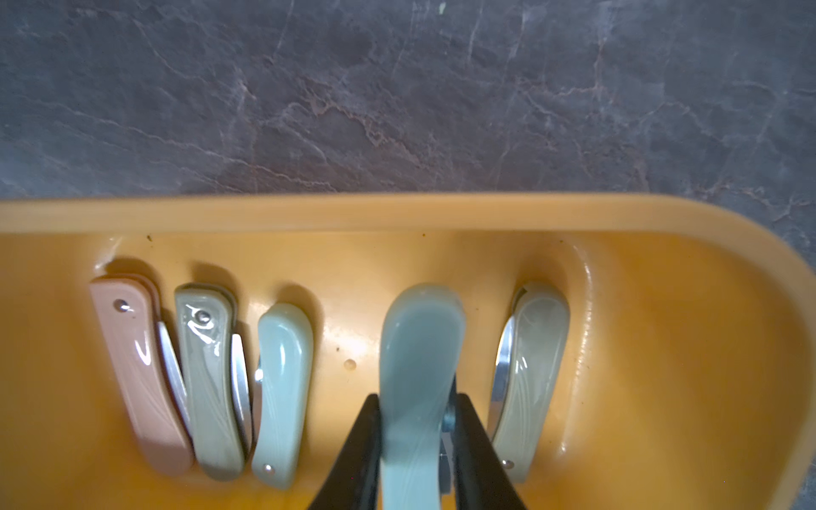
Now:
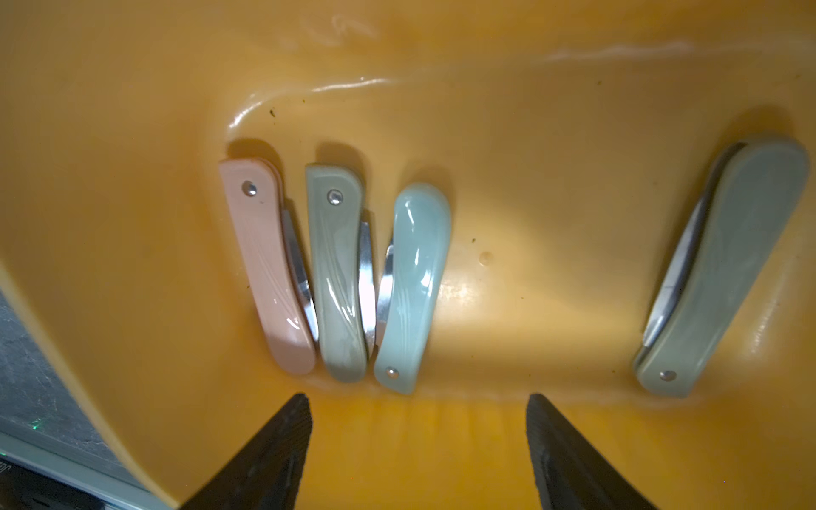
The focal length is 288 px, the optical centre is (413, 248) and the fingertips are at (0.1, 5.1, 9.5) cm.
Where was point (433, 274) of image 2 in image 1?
[298, 382]
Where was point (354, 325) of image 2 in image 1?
[228, 427]
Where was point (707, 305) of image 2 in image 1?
[524, 408]
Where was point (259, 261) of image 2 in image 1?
[131, 369]
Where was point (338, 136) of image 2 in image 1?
[209, 260]
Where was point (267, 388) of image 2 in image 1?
[140, 489]
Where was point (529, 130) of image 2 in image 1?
[374, 265]
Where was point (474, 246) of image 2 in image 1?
[339, 354]
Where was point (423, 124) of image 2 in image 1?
[285, 255]
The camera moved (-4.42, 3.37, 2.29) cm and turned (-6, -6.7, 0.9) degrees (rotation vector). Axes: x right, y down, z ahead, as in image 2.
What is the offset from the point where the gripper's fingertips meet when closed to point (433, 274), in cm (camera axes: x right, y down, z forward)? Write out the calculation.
Match in image 1: (298, 382)
Lens distortion: small
Corrected for the turn = (298, 382) rotated by (6, 6.7, -0.9) degrees = (341, 344)
Shift in x = 341 - 433 = -92 px
Pixels from centre = 341 - 413 = -72 px
Depth = (focal length * move right - pixels from centre * move ahead) / shift = (288 * (-4.42) - (-72) * 2.29) / (-92) = (-1272.96 - (-164.88)) / (-92) = -1108.08 / (-92) = 12.0 cm
Right of the camera = (x - centre x) * depth / focal length = (433 - 413) * 12.0 / 288 = 0.8 cm
Down from the camera = (y - centre y) * depth / focal length = (274 - 248) * 12.0 / 288 = 1.1 cm
Offset = (right, down, depth) - fingertips = (0.8, 1.1, 12.0) - (0.1, 5.1, 9.5) = (0.7, -4.0, 2.5) cm
Between the fingers? no
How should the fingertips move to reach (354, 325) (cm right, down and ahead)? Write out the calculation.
Match in image 1: (228, 427)
Lens distortion: small
Corrected for the turn = (228, 427) rotated by (6, 6.7, -0.9) degrees = (283, 381)
Shift in x = 283 - 354 = -71 px
Pixels from centre = 283 - 413 = -130 px
Depth = (focal length * move right - pixels from centre * move ahead) / shift = (288 * (-4.42) - (-130) * 2.29) / (-71) = (-1272.96 - (-297.7)) / (-71) = -975.26 / (-71) = 13.7 cm
Right of the camera ≈ -2.8 cm
Down from the camera ≈ 3.5 cm
Offset = (right, down, depth) - fingertips = (-2.8, 3.5, 13.7) - (0.1, 5.1, 9.5) = (-2.9, -1.6, 4.2) cm
Between the fingers? no
